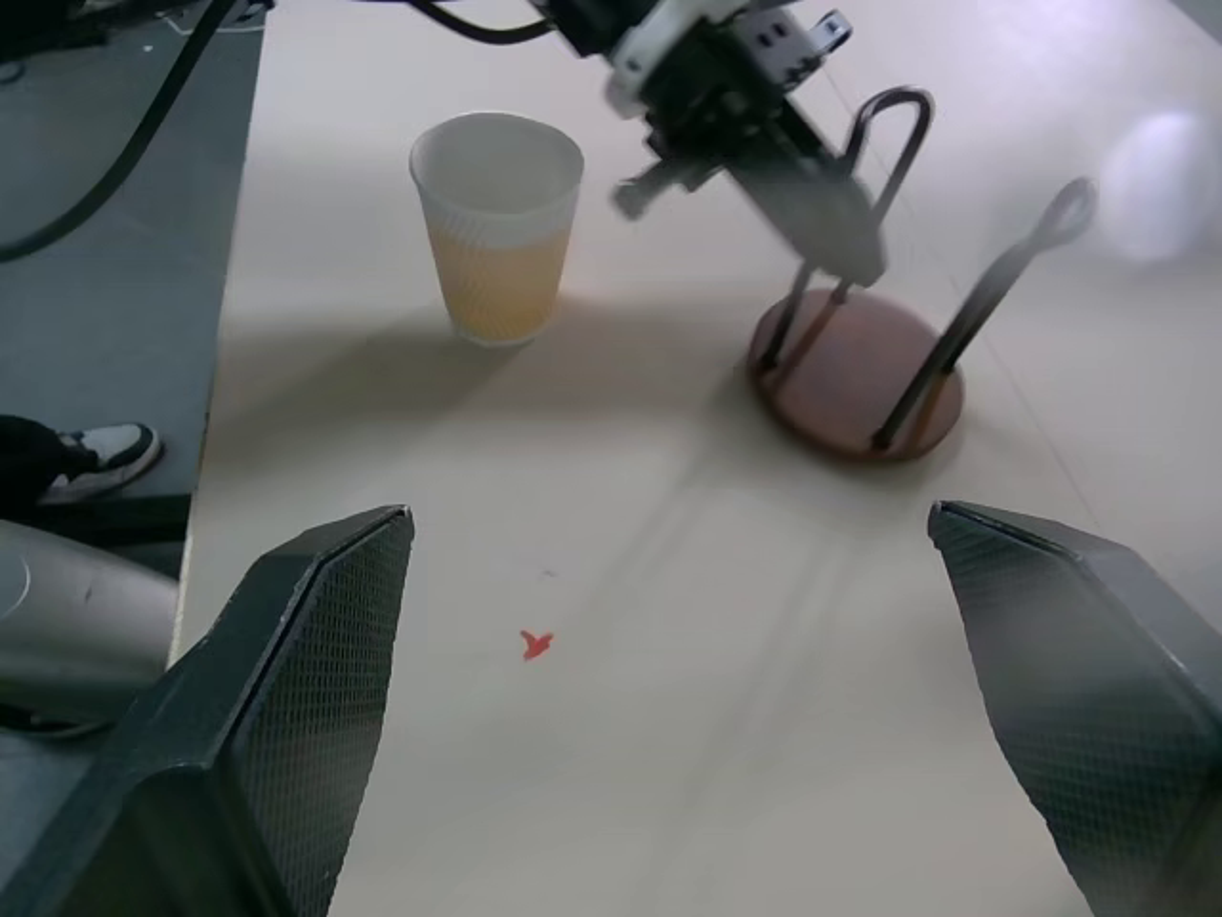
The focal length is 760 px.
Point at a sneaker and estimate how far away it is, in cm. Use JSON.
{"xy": [117, 453], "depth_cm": 116.6}
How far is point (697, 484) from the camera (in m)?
0.337
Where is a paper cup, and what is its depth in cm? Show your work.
Location: (499, 176)
Endpoints: (462, 334), (506, 115)
Size in the image = sqrt((506 - 462)^2 + (334 - 115)^2) = 223 px
Actual size ≈ 10.1 cm
Distance = focal length * actual size / size in the image = 760 * 10.1 / 223 = 34.4 cm
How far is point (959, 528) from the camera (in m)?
0.096
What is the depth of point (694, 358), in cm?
37.9
